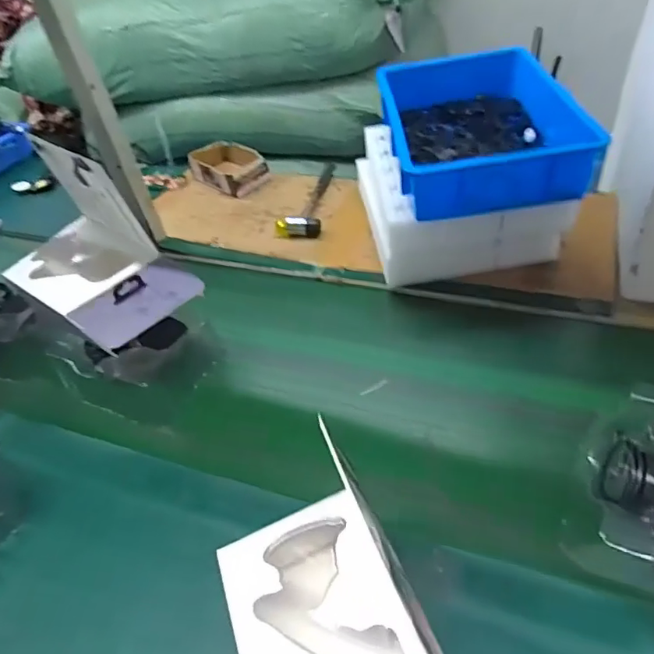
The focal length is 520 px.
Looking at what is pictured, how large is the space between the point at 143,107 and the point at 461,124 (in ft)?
5.470

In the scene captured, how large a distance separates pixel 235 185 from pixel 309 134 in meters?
0.972

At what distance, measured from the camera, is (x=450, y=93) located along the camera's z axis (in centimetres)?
106.6

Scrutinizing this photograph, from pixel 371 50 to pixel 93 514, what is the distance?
1.548 meters

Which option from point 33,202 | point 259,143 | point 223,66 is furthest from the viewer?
point 259,143

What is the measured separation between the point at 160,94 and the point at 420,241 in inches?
69.01

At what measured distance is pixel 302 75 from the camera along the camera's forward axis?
1701 mm

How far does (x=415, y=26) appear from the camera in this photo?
1677mm

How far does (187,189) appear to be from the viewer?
1.241m

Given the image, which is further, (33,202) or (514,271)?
(33,202)

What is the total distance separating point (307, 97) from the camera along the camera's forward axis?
6.097 ft

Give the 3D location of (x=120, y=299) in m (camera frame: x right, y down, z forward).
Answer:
(-0.262, -0.034, 0.667)

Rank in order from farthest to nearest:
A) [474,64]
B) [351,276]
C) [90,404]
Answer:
[474,64] > [351,276] > [90,404]

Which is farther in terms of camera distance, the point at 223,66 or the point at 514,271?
the point at 223,66

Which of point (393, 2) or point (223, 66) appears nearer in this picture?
point (393, 2)

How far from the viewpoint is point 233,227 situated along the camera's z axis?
109.6 cm

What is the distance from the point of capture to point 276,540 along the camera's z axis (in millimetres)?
481

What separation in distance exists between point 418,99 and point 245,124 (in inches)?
43.87

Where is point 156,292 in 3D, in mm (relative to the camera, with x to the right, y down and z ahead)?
(-219, -44, 672)

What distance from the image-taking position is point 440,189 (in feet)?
2.359

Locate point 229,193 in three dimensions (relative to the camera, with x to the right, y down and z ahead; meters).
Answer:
(-0.220, -0.301, 1.186)

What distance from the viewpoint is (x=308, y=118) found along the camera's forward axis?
1954 millimetres

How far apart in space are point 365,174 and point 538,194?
1.253ft
